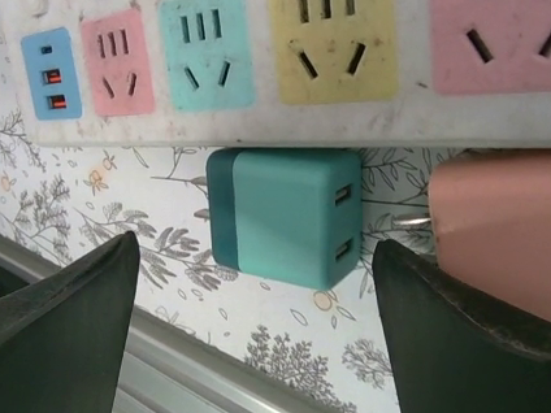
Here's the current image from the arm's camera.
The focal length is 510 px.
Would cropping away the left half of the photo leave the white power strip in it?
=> yes
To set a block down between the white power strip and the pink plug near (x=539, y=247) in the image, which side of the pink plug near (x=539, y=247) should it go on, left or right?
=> left
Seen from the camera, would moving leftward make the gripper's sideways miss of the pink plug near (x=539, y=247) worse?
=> yes
